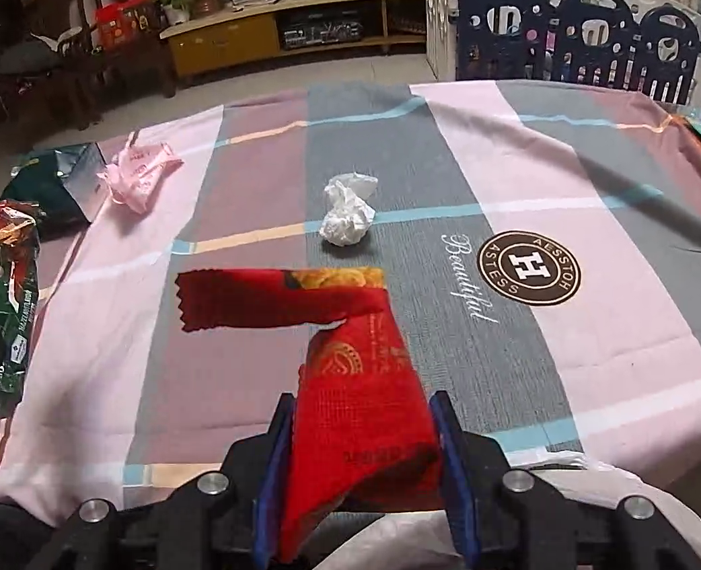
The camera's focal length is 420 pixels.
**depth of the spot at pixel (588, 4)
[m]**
The depth is 1.060 m.

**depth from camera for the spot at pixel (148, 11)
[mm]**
It's 1798 mm away.

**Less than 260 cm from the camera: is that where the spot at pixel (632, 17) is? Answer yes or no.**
yes

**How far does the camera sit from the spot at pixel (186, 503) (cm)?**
Around 6.6 cm.

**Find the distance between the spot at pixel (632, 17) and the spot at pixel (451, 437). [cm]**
Roughly 177.2 cm.

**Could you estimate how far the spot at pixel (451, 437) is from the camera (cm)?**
It's about 8.9 cm away.

